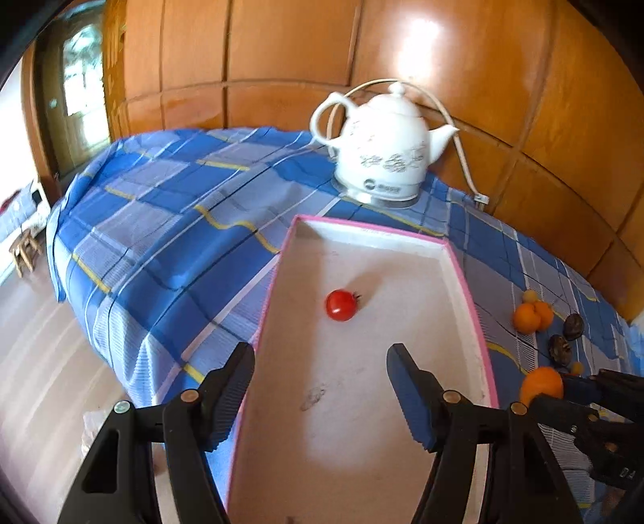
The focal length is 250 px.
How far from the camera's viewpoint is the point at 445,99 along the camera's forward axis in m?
0.346

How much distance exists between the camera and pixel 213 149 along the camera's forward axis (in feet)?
1.601

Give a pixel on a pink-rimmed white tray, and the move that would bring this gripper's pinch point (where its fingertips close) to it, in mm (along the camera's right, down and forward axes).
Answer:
[429,282], offset (124, -33, 129)

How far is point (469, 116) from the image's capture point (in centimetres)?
34.7

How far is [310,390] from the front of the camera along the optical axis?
17.1 centimetres

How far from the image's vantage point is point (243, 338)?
196 millimetres

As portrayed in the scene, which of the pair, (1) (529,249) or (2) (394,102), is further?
(1) (529,249)

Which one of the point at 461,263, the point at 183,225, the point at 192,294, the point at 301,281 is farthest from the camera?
the point at 461,263

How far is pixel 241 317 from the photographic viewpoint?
0.210m

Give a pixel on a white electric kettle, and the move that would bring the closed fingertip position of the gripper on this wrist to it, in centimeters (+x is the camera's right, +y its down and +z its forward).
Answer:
[384,161], offset (9.1, -20.3, 18.1)

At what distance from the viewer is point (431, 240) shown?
0.900 ft

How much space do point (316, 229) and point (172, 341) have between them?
19.2 centimetres

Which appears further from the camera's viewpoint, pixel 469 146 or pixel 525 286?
pixel 469 146

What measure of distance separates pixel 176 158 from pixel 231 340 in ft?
1.647

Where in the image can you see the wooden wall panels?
(281, 61)

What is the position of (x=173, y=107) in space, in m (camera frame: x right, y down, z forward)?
(-0.537, -0.637, 0.620)

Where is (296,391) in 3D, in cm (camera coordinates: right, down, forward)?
(-1.7, 8.1, 16.9)

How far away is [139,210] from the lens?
0.311 m

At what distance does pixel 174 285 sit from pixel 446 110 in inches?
21.79
